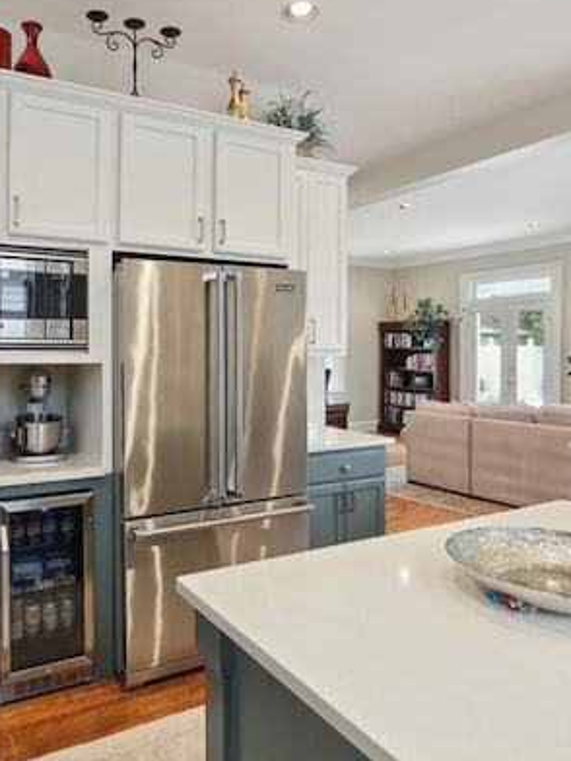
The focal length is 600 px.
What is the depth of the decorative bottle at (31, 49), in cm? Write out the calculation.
Opposite edges: (32, 20), (33, 75)
Real size ~ 23.1 cm
Size in pixels = sqrt((33 - 32)**2 + (75 - 20)**2) = 55 px
Depth = focal length * real size / size in pixels = 600 * 23.1 / 55 = 252.0 cm
